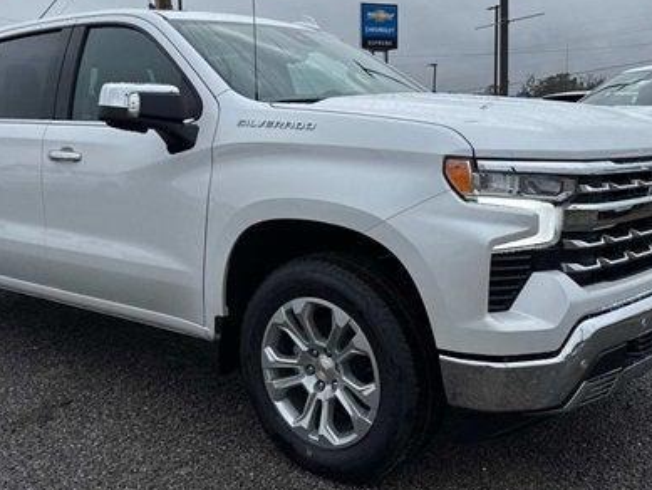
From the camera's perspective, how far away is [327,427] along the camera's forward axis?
10.8ft

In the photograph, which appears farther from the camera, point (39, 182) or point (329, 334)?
point (39, 182)

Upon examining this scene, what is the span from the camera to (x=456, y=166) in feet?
9.30

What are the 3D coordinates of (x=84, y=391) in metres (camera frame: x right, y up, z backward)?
(-1.23, -0.75, -4.34)

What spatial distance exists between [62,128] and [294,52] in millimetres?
1212

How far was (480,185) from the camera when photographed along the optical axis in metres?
2.83

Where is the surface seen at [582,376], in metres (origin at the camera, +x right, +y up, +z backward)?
(0.85, -0.43, -2.89)

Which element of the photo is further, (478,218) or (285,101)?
(285,101)

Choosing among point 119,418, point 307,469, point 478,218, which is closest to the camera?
point 478,218

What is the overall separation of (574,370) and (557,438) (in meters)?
0.99

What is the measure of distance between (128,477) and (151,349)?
5.45 ft

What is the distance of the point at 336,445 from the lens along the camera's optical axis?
10.6 ft

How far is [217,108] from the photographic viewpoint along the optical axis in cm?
354

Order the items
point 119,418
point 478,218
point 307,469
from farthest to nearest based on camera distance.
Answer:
point 119,418 → point 307,469 → point 478,218

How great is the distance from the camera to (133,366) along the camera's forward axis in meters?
4.71

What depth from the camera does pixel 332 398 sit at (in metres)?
3.26

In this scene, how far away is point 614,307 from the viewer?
300cm

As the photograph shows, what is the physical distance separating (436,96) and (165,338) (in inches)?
92.2

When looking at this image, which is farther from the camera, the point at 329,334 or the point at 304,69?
the point at 304,69

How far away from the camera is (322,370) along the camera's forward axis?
10.7 feet

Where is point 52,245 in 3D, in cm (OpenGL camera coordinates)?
(-137, 0, -423)

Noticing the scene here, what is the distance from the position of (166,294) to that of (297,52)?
1.39 metres

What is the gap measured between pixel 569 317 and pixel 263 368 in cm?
122
